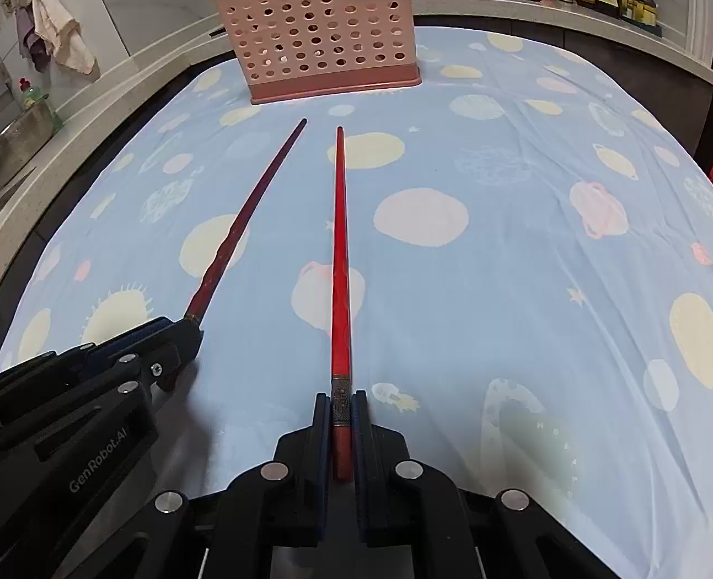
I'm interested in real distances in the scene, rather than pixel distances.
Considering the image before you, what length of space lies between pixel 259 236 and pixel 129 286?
0.095m

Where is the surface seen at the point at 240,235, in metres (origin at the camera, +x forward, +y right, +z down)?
(0.191, -0.067, -0.032)

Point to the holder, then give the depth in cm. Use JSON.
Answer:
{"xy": [317, 33], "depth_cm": 25.5}

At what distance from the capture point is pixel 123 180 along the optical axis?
283mm

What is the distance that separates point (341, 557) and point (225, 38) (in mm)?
796

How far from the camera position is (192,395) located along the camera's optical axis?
0.135m

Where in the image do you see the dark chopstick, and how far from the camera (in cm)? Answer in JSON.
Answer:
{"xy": [248, 209], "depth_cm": 20.5}

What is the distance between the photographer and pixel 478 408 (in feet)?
0.370

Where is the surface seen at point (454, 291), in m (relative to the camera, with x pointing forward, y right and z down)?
(0.144, 0.042, 0.001)

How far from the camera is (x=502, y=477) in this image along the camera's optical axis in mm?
96

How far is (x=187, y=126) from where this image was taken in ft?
1.082

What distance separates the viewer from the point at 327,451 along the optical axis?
89 millimetres

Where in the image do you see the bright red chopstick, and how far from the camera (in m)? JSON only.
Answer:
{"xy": [338, 258], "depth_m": 0.162}

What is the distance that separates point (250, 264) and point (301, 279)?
33 millimetres

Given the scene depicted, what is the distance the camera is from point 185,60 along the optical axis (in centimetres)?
54.9

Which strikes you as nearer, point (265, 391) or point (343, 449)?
point (343, 449)

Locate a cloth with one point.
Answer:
(59, 27)

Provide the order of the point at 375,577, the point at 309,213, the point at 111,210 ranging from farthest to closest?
the point at 111,210 → the point at 309,213 → the point at 375,577

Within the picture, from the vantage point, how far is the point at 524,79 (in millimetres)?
288

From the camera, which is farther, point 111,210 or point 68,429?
point 111,210

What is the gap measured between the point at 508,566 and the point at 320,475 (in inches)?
1.94
